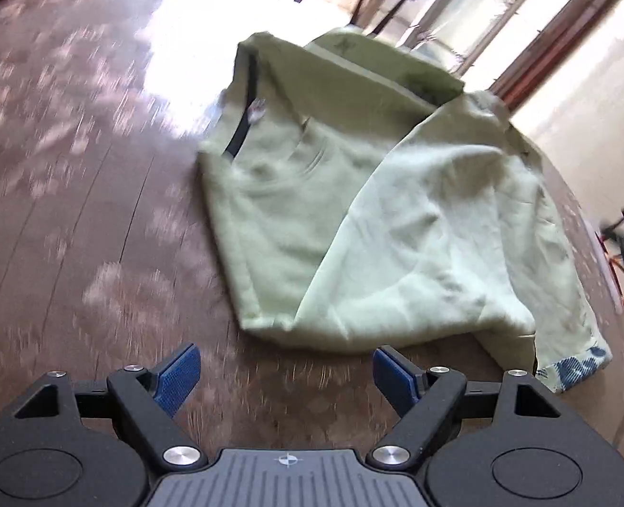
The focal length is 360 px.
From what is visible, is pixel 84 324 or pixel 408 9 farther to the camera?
pixel 408 9

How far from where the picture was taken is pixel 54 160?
19.6cm

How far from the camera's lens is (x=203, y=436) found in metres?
0.16

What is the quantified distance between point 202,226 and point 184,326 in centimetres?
7.0

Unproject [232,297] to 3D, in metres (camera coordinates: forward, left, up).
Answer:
(0.206, 0.047, -0.026)

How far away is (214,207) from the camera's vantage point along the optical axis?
229mm

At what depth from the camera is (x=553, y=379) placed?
31.3 centimetres

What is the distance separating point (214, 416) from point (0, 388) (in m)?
0.12

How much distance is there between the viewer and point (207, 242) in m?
0.22

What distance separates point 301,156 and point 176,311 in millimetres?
165

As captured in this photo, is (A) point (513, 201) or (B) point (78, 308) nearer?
(B) point (78, 308)

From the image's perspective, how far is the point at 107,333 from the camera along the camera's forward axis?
6.46 inches

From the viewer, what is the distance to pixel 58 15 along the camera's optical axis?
0.28 metres

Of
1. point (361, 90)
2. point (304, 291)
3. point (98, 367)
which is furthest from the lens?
point (361, 90)

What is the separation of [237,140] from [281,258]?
0.11 m

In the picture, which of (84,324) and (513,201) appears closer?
(84,324)

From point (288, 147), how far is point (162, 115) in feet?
0.36

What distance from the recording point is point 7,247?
0.15 metres

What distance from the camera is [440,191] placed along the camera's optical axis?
360mm

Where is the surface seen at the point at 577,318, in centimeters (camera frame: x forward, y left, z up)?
(40.9, -38.9, -8.8)

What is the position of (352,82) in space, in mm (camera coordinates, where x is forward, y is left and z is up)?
(358, -47, 186)

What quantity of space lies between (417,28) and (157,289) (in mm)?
2561

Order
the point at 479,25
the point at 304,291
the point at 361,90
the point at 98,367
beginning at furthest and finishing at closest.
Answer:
the point at 479,25
the point at 361,90
the point at 304,291
the point at 98,367
